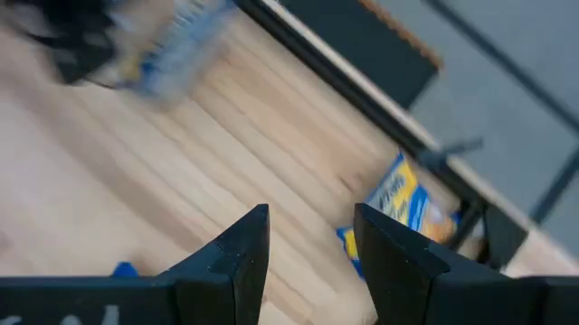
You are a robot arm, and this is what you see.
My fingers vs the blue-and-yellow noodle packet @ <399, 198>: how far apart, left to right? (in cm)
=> Estimate: 11.8 centimeters to the right.
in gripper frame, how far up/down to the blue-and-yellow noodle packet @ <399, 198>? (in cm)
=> The gripper should go 10.0 centimeters down.
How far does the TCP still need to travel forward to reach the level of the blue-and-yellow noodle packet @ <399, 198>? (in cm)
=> 20.7 centimeters more.
